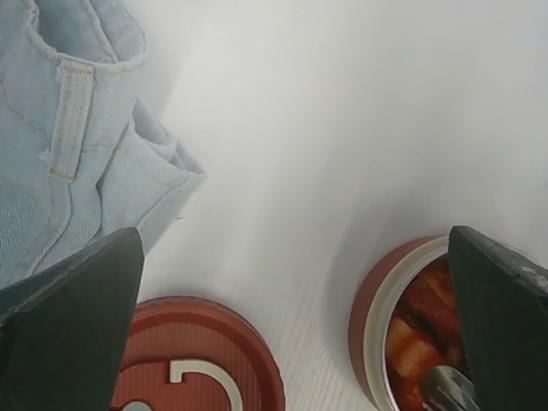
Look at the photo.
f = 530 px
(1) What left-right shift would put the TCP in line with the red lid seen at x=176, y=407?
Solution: left by 6.0 cm
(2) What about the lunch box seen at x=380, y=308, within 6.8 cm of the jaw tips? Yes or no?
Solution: no
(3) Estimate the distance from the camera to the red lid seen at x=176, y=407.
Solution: 26.4 cm
